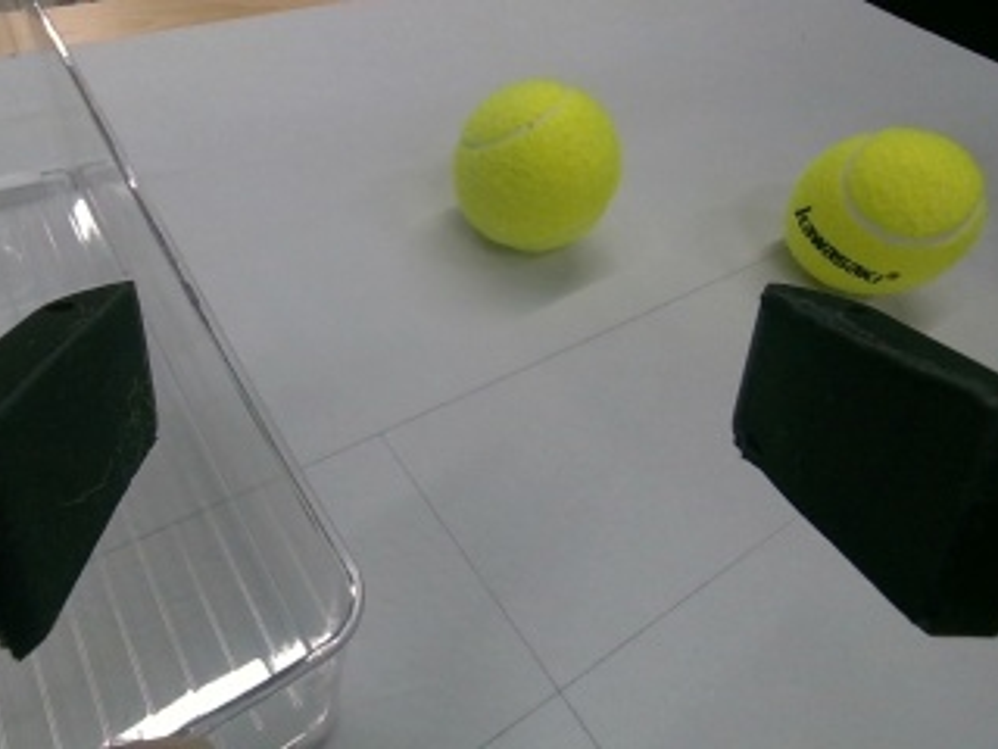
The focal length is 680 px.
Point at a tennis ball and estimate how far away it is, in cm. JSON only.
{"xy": [537, 160], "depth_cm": 24.3}
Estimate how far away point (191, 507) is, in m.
0.20
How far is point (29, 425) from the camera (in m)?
0.07
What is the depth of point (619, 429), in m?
0.23
